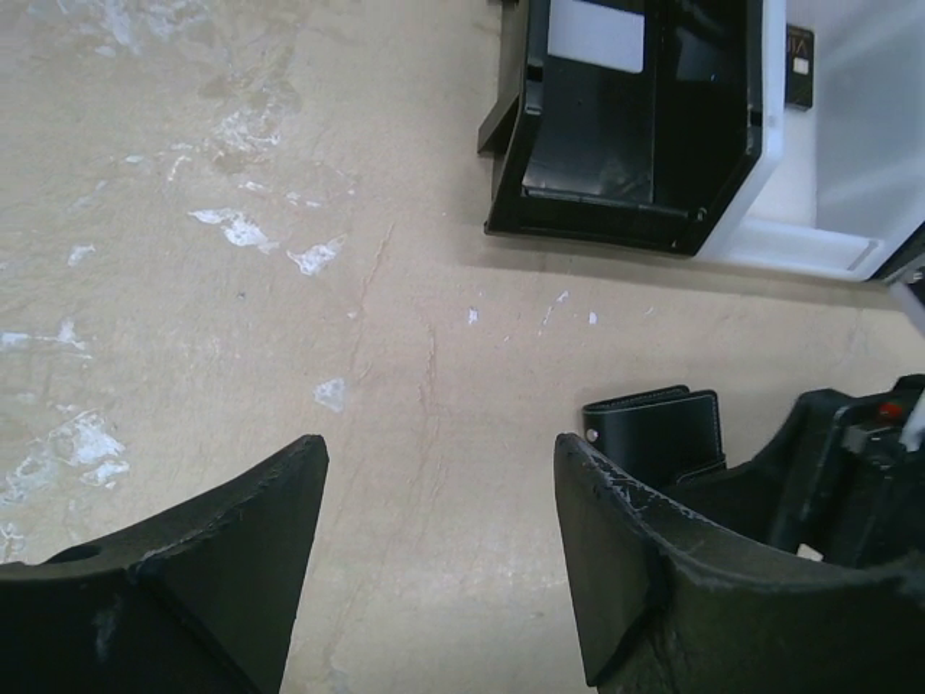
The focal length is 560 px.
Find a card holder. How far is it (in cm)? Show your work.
Pixel: (658, 431)
Opposite edges: (646, 393), (665, 487)
Span in pixels = √((665 - 646)² + (487 - 393)²) = 96 px
Real span ≈ 5.4 cm
Distance from the camera = focal length · real span / span in pixels = 560 · 5.4 / 96 = 31.5 cm
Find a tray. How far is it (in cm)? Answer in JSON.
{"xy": [622, 220], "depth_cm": 28.7}
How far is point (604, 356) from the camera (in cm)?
32.5
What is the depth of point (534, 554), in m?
0.310
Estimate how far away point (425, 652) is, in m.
0.294
